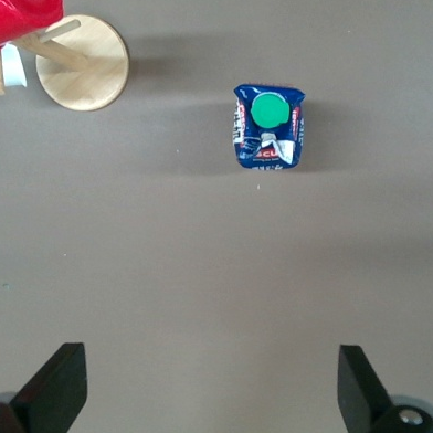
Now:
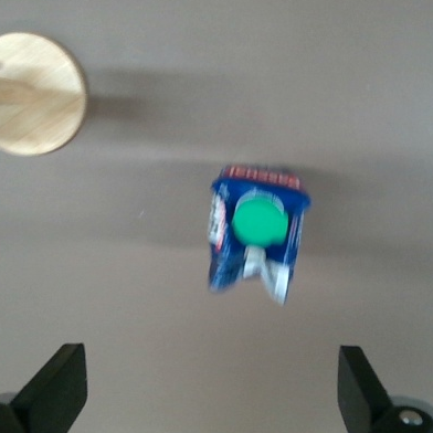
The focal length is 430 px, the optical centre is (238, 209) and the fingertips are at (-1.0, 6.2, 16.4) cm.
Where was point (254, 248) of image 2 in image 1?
[267, 133]
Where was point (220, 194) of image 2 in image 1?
[240, 97]
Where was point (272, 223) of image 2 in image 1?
[278, 110]
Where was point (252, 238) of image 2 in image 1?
[265, 122]
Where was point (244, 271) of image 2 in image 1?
[261, 147]
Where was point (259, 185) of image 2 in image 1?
[267, 88]
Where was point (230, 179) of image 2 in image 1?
[246, 85]
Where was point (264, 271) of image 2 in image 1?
[275, 144]
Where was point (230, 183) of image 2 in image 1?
[246, 89]
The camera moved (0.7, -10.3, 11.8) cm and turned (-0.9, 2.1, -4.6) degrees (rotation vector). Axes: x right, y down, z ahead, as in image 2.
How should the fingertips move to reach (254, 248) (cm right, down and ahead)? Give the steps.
Match in image 1: (267, 133)
Lens distortion: small
Corrected for the turn = (267, 133) rotated by (0.9, -2.1, 4.6) degrees = (258, 128)
Parallax in y = 128 - 248 = -120 px
Pixels from centre = 128 - 209 = -81 px
Depth = (focal length * move down - pixels from centre * move ahead) / parallax = (430 * (-10.3) - (-81) * 11.8) / (-120) = (-4429 - (-955.8)) / (-120) = -3473.2 / (-120) = 28.9 cm
Right of the camera = (x - centre x) * depth / focal length = (254 - 238) * 28.9 / 430 = 1.1 cm
Down from the camera = (y - centre y) * depth / focal length = (248 - 209) * 28.9 / 430 = 2.6 cm
Offset = (right, down, depth) - fingertips = (1.1, 2.6, 28.9) - (-1.0, 6.2, 16.4) = (2.1, -3.6, 12.5) cm
Would closing now pinch that exact spot? no
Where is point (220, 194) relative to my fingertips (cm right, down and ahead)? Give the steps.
Match in image 1: (240, 97)
Lens distortion: small
Corrected for the turn = (240, 97) rotated by (0.9, -2.1, 4.6) degrees = (234, 90)
Parallax in y = 90 - 194 = -104 px
Pixels from centre = 90 - 209 = -119 px
Depth = (focal length * move down - pixels from centre * move ahead) / parallax = (430 * (-10.3) - (-119) * 11.8) / (-104) = (-4429 - (-1404.2)) / (-104) = -3024.8 / (-104) = 29.1 cm
Right of the camera = (x - centre x) * depth / focal length = (220 - 238) * 29.1 / 430 = -1.2 cm
Down from the camera = (y - centre y) * depth / focal length = (194 - 209) * 29.1 / 430 = -1.0 cm
Offset = (right, down, depth) - fingertips = (-1.2, -1.0, 29.1) - (-1.0, 6.2, 16.4) = (-0.2, -7.2, 12.7) cm
Would closing now pinch that exact spot? no
